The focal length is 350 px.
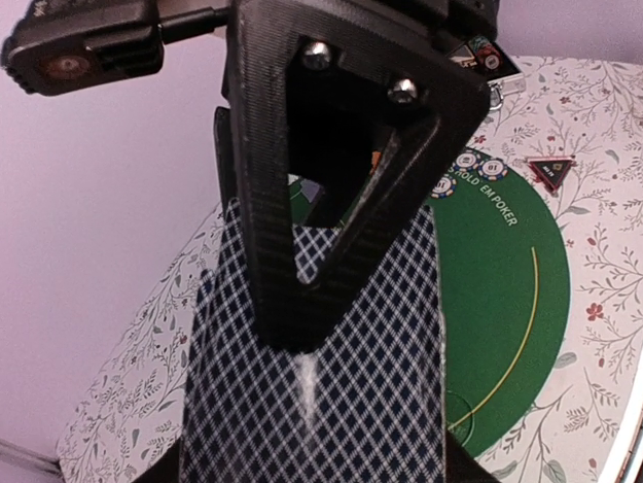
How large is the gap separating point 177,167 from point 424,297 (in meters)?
0.617

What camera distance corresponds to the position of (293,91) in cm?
7.6

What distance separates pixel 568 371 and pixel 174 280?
0.600 metres

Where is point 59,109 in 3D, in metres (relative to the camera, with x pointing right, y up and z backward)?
(-0.414, 0.208, -0.420)

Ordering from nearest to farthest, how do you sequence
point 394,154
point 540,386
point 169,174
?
point 394,154
point 540,386
point 169,174

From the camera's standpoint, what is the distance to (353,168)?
135 millimetres

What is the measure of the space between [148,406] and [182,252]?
11.74 inches

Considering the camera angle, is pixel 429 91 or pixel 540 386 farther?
pixel 540 386

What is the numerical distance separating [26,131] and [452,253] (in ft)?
2.051

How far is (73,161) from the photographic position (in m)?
0.459

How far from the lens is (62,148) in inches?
17.33

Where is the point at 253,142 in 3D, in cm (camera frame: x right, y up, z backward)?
(-1.4, 2.0, -6.8)

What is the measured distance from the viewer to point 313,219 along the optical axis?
130 millimetres

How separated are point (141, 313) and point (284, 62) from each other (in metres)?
0.643

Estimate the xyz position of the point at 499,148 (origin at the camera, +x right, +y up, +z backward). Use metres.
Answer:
(0.242, 0.125, -0.424)

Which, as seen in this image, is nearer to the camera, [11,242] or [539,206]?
[539,206]

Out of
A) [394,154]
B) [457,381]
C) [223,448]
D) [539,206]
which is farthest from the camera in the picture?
[539,206]

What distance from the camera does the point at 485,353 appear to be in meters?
0.286

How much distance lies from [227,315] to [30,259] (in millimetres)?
579

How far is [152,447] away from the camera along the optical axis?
390 millimetres

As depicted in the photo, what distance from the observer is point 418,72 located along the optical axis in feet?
0.233

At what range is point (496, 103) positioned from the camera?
47.6cm

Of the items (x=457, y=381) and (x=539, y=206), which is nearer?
(x=457, y=381)
